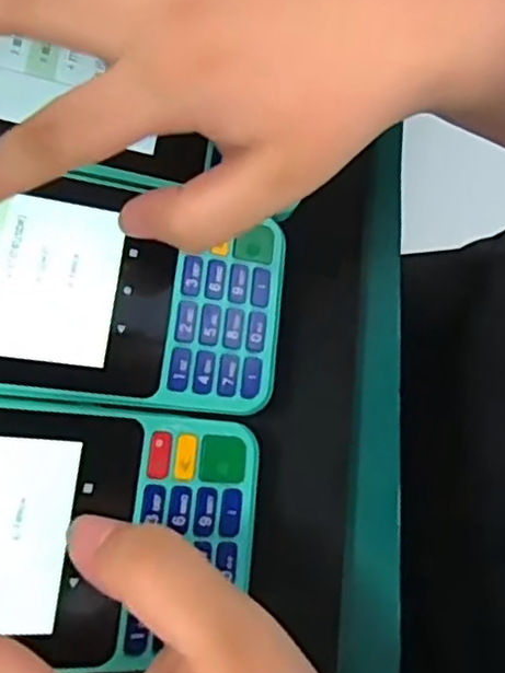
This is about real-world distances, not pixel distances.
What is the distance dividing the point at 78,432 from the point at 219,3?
0.137m

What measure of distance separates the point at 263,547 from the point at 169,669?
7.0cm

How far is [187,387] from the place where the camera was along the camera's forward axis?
246 mm

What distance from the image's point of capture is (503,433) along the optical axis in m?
0.406

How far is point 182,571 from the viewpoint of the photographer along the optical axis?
7.79 inches

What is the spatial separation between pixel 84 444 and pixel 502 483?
0.818 feet

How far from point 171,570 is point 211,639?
0.061ft

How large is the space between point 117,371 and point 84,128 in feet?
0.264

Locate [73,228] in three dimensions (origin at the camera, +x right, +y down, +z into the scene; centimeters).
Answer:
(-5.9, -3.7, 24.0)

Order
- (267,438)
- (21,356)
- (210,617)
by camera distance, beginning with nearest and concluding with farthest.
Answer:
1. (210,617)
2. (21,356)
3. (267,438)

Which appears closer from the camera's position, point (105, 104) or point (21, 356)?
point (105, 104)

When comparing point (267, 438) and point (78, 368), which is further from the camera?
point (267, 438)

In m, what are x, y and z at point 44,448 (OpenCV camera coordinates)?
(-0.062, 0.032, 0.232)

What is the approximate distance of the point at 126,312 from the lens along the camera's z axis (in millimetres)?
244

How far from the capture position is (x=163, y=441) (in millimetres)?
242

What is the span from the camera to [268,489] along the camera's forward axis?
26.8 centimetres

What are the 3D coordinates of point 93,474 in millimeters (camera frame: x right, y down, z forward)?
(-48, 40, 235)

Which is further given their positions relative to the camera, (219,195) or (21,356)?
(21,356)

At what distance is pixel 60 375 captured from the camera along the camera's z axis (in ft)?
0.773

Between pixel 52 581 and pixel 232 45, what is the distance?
16.3 centimetres

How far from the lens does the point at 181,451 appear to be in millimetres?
244

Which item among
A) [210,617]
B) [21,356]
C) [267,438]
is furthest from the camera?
[267,438]

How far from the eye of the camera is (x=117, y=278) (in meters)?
0.244
